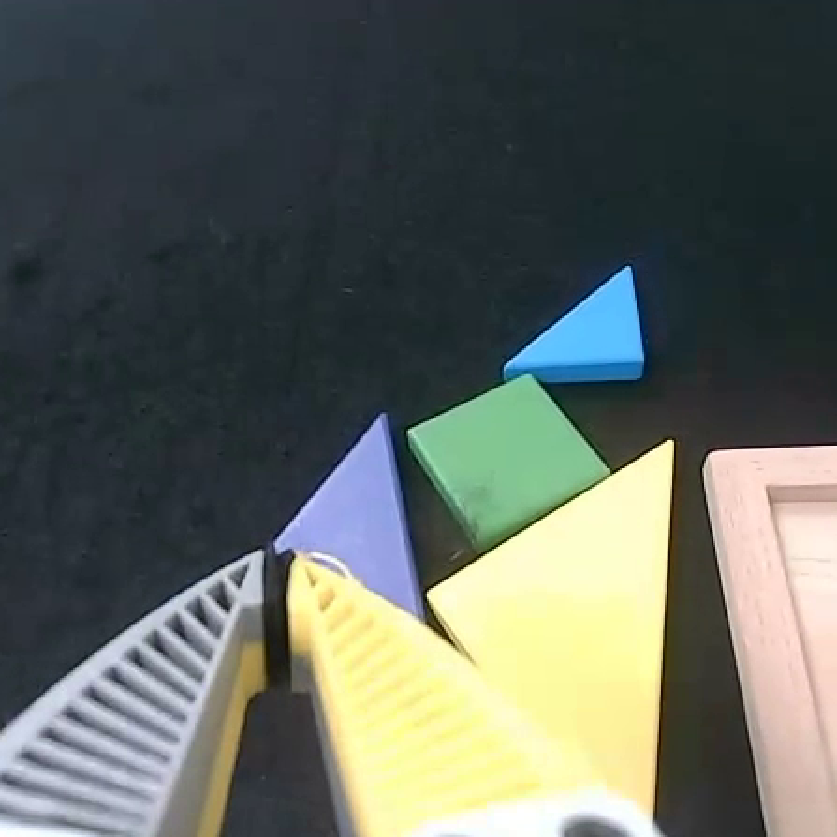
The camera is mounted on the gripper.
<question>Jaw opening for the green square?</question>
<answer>3.5cm</answer>
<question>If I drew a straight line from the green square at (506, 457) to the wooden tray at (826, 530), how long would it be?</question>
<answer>6.8cm</answer>
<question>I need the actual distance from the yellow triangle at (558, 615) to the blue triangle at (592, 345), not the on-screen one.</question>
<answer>7.2cm</answer>
